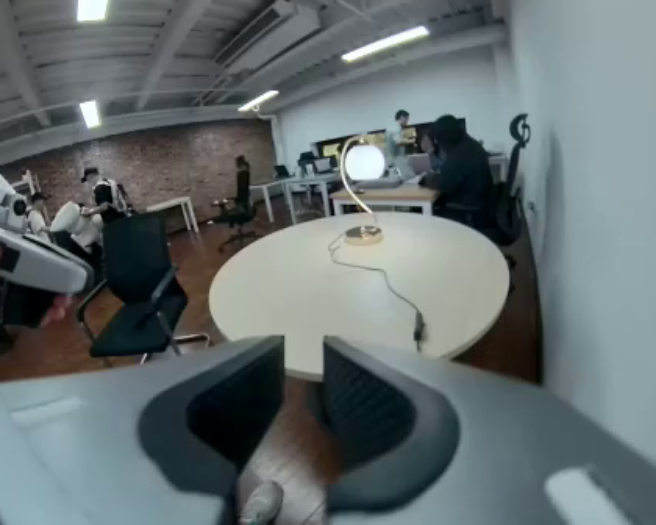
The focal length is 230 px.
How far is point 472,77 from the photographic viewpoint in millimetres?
2682

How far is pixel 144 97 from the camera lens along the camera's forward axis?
2599 mm

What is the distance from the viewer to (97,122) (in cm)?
203.3

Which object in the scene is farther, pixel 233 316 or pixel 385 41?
pixel 385 41

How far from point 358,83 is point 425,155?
10.258ft

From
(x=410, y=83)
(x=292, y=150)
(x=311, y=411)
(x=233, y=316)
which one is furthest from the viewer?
(x=292, y=150)

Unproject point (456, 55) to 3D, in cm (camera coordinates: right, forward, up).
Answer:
(210.5, 263.6, 307.4)

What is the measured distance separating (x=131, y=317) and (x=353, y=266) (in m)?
1.314

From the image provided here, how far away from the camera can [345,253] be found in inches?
33.19

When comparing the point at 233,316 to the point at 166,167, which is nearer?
the point at 233,316

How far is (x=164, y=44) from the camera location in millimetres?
1520

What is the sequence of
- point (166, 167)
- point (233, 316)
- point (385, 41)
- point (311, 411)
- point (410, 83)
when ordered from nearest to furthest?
point (233, 316)
point (311, 411)
point (385, 41)
point (410, 83)
point (166, 167)

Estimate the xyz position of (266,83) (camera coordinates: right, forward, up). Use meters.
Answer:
(-1.205, 3.902, 3.640)

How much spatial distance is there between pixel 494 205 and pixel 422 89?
3168mm

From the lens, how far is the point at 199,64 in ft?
8.158

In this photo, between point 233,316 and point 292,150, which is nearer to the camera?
point 233,316

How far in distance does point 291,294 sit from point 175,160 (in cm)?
525.3

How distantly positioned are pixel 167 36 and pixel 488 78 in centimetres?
423.1

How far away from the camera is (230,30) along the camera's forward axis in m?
1.944

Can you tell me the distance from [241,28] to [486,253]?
3.514 meters

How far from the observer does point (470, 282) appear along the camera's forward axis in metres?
0.577

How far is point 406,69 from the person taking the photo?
3199 millimetres

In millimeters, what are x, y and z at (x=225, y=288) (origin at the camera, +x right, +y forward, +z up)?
(-324, 718, -88)
